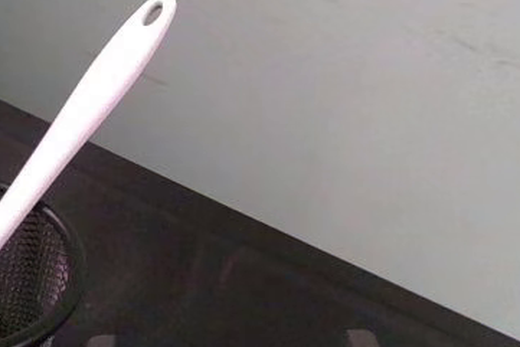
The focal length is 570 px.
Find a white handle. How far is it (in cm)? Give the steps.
Position in the image: (111, 75)
Opposite edges: (42, 138), (70, 160)
Size in the image = √((70 − 42)² + (160 − 138)²) = 36 px
Physical size ≈ 1.3 cm
Distance = focal length × physical size / size in the image = 570 × 1.3 / 36 = 20.6 cm
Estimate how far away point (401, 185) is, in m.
0.714
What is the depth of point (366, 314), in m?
0.374
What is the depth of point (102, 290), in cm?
32.9
